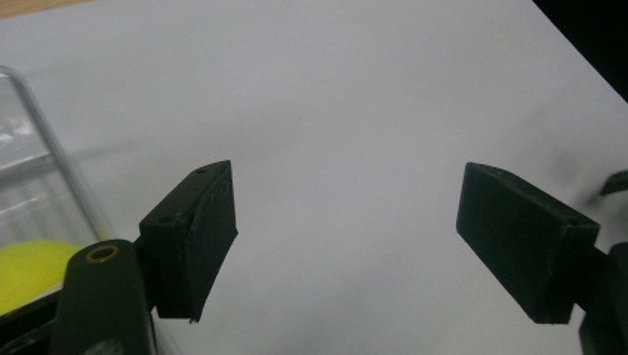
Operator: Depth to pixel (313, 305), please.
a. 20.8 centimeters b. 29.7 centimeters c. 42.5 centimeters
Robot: a
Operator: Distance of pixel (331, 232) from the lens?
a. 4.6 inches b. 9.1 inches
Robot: b
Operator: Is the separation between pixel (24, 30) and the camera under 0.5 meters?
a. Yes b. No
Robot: a
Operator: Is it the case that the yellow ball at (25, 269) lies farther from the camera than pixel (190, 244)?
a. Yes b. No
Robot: a
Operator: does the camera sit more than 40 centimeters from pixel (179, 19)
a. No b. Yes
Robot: a
